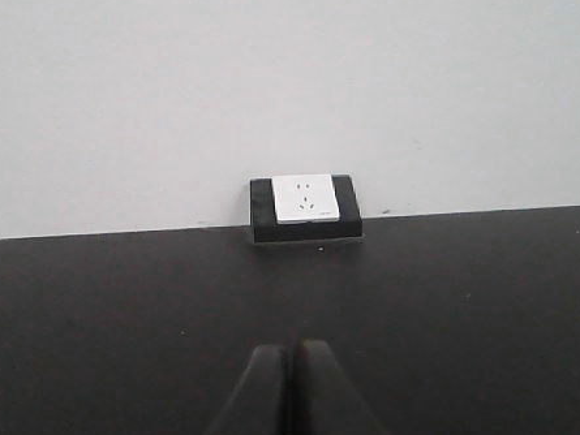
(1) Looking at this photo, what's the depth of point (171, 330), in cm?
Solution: It's roughly 61.3 cm from the lens.
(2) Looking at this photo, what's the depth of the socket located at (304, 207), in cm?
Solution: It's roughly 86.7 cm from the lens.
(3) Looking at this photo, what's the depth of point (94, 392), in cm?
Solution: It's roughly 50.8 cm from the lens.
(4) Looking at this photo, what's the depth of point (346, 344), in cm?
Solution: It's roughly 57.5 cm from the lens.
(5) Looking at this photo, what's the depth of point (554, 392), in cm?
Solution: It's roughly 49.0 cm from the lens.
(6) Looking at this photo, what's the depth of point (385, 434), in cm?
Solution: It's roughly 8.3 cm from the lens.
